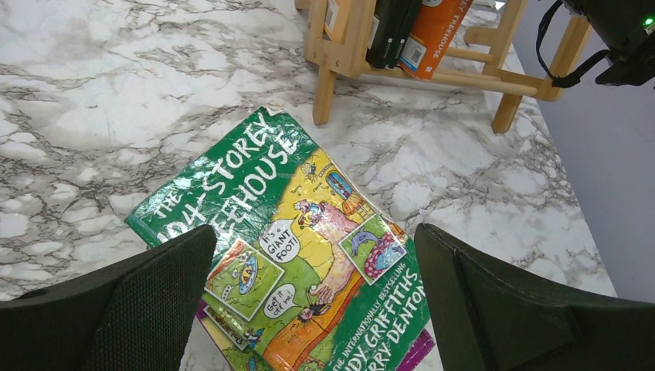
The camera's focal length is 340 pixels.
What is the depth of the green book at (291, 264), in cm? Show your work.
True size ≈ 12.8 cm
Edge pixels: (223, 326), (365, 199)
Size in pixels = sqrt((365 - 223)^2 + (326 - 199)^2) = 191 px
Distance = focal length * true size / size in pixels = 340 * 12.8 / 191 = 22.8 cm
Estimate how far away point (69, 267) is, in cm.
28.8
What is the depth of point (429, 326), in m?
0.27
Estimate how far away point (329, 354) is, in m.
0.22
